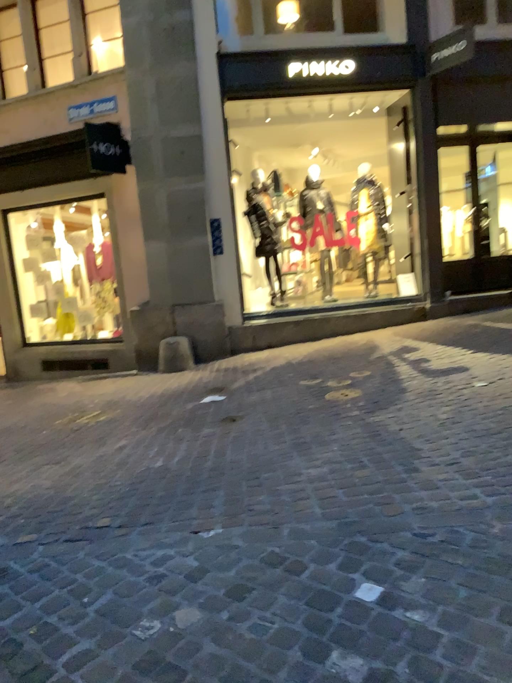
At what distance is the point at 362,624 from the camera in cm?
172

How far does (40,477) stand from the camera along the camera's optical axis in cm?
346

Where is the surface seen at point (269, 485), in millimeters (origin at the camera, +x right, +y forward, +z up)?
(73, 2842, -760)

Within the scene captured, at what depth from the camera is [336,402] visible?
168 inches

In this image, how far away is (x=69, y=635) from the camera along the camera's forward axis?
6.14ft

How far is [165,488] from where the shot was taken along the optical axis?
299 centimetres

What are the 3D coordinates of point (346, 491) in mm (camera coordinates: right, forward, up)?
(427, 2629, -728)

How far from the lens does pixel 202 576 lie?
209 centimetres

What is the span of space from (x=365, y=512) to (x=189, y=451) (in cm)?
154

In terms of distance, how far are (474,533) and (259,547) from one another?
32.3 inches

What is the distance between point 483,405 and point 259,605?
2.32m

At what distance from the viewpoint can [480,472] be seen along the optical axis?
2.63 metres

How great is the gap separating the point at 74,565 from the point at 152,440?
1755 millimetres

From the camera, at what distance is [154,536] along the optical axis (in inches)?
96.0

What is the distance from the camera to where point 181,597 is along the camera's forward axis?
6.49ft

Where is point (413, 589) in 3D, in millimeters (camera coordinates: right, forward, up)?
(515, 1840, -830)

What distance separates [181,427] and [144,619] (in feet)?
7.95
